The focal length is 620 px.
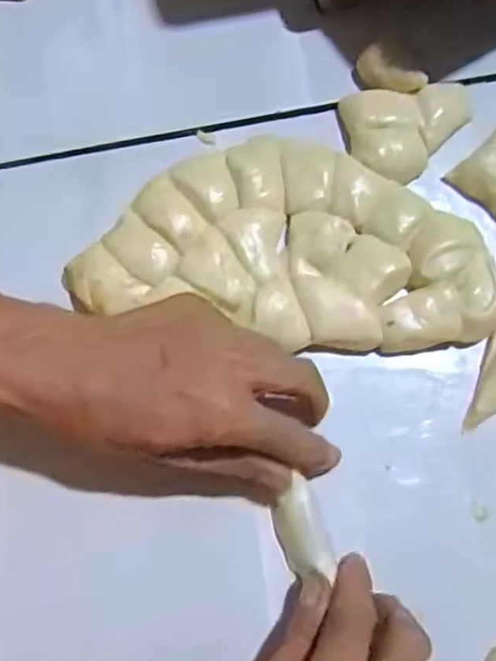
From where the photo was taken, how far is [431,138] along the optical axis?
0.377 m

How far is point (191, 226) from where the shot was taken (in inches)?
14.07

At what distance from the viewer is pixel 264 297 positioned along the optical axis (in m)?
0.351

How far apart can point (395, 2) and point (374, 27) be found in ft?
0.070

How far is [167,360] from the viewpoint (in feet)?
0.920

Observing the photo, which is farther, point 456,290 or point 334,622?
point 456,290

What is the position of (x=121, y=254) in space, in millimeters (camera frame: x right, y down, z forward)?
(-72, -44, 354)

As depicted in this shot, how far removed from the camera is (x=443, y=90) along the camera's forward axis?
387mm

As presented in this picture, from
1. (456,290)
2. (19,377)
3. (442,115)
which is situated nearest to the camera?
(19,377)

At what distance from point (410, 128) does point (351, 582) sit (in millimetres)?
263

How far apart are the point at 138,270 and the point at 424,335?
16.6 cm

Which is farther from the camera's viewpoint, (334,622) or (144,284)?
(144,284)

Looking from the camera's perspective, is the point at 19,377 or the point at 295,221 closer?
the point at 19,377

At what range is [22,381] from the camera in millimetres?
278

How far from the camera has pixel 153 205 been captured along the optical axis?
0.360 meters

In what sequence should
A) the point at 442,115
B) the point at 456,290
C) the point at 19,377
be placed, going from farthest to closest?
the point at 442,115 → the point at 456,290 → the point at 19,377

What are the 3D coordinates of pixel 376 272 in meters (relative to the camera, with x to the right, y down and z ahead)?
(0.074, -0.034, 0.353)

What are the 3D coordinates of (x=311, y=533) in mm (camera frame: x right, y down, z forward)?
(33, 103, 320)

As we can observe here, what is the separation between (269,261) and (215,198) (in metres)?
0.049

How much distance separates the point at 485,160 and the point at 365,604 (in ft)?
0.856

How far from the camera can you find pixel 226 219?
1.181 ft

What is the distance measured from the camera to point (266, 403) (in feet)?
0.986

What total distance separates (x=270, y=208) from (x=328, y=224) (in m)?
0.036
